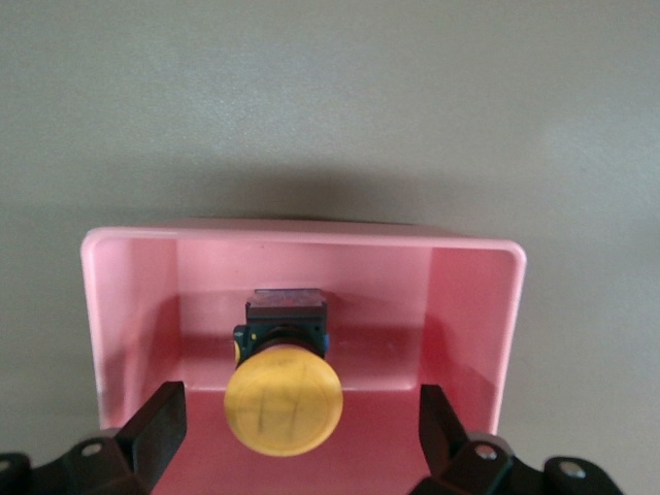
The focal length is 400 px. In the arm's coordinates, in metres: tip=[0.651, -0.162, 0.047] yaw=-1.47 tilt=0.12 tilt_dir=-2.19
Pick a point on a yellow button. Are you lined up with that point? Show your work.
Yellow button: at (283, 396)
Going straight down, the gripper lands at: (306, 394)
Gap right in the image ≈ -0.008 m
Gap up in the image ≈ 0.022 m
Image right, in the arm's axes = (cos(yaw), sin(yaw)) = (cos(-1.47), sin(-1.47)) = (0.101, -0.995)
Image up, in the arm's axes = (-sin(yaw), cos(yaw)) = (0.995, 0.101)
Move = gap right × image right + gap up × image up = -0.008 × (0.101, -0.995) + 0.022 × (0.995, 0.101) = (0.021, 0.010) m
New position = tip + move = (0.651, -0.162) + (0.021, 0.010) = (0.672, -0.152) m
Distance to move = √(0.021² + 0.010²) = 0.023 m
Lined up (within 0.02 m)? 0.023 ≥ 0.02, so no
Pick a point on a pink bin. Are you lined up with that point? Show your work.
Pink bin: at (423, 301)
Going straight down, the gripper lands at: (306, 394)
Gap right in the image ≈ 0.064 m
Gap up in the image ≈ 0.022 m
Image right, in the arm's axes = (cos(yaw), sin(yaw)) = (cos(-1.47), sin(-1.47)) = (0.101, -0.995)
Image up, in the arm's axes = (-sin(yaw), cos(yaw)) = (0.995, 0.101)
Move = gap right × image right + gap up × image up = 0.064 × (0.101, -0.995) + 0.022 × (0.995, 0.101) = (0.028, -0.061) m
New position = tip + move = (0.651, -0.162) + (0.028, -0.061) = (0.679, -0.223) m
Distance to move = √(0.028² + (-0.061)²) = 0.067 m
Lined up (within 0.02 m)? 0.067 ≥ 0.02, so no
